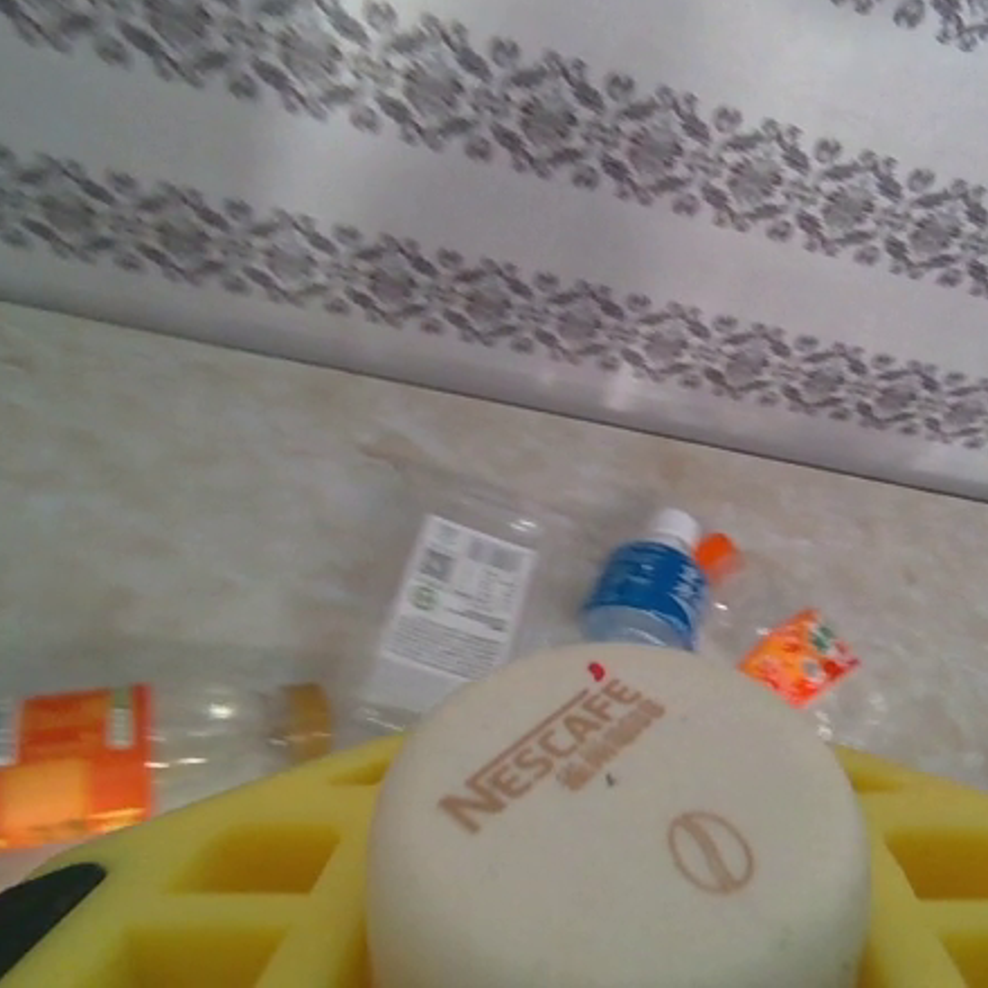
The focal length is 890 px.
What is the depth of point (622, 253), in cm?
52.7
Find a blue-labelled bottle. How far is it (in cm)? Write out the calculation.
Position in the image: (651, 593)
Edge pixels: (603, 571), (706, 582)
Apparent size = sqrt((706 - 603)^2 + (582 - 571)^2) = 104 px
Physical size: about 5.7 cm
Depth = focal length * physical size / apparent size = 890 * 5.7 / 104 = 48.8 cm
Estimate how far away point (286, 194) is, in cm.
48.8
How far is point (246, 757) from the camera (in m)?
0.417
